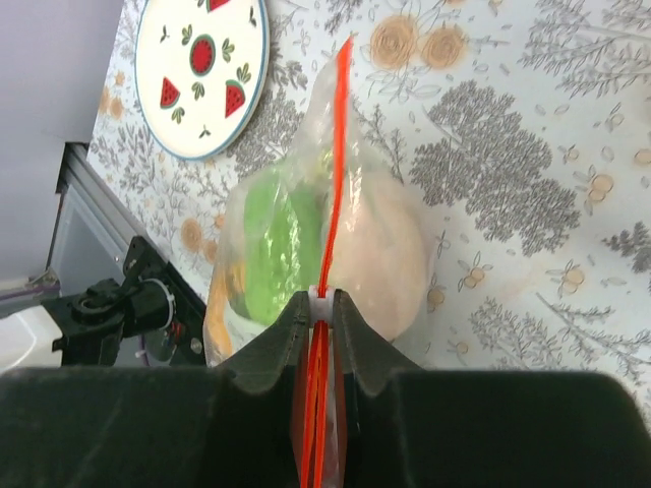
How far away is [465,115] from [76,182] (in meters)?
0.596

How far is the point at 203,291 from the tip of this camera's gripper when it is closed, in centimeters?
35.1

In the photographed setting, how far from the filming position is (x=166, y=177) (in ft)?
1.597

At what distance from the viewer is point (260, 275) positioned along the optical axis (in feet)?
0.647

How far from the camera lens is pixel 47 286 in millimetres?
701

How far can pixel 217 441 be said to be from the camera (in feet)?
0.108

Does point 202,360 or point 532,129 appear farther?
point 202,360

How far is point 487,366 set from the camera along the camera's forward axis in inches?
11.54

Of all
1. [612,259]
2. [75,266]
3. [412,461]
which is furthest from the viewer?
[75,266]

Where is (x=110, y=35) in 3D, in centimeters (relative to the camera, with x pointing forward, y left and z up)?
(54.4, 29.7, 29.4)

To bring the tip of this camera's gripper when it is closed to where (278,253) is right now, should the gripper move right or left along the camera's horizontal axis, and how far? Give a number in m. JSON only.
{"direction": "left", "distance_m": 0.021}

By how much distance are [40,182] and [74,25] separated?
0.807 feet

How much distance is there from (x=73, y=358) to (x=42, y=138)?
1.206 ft

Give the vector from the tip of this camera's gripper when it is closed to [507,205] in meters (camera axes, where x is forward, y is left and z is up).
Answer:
(0.124, -0.126, 0.048)

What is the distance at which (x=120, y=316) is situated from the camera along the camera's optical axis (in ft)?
1.385

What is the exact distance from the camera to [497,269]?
0.281 metres

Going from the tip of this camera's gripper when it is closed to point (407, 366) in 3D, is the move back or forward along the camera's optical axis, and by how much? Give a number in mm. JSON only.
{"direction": "back", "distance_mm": 70}

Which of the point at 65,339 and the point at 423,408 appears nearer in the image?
the point at 423,408

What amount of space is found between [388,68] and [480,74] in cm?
7.2

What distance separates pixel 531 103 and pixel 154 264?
0.450 metres

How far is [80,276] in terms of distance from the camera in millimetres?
654

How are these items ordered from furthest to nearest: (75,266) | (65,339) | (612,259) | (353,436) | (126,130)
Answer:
(75,266), (126,130), (65,339), (612,259), (353,436)

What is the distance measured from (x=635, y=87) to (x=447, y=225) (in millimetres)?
135

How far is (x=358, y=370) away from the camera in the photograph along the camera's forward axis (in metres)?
0.077

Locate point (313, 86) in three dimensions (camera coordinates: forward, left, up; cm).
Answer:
(34.3, 1.0, 13.9)

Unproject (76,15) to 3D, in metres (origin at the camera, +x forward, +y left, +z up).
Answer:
(0.504, 0.318, 0.297)

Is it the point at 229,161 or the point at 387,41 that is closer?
the point at 387,41
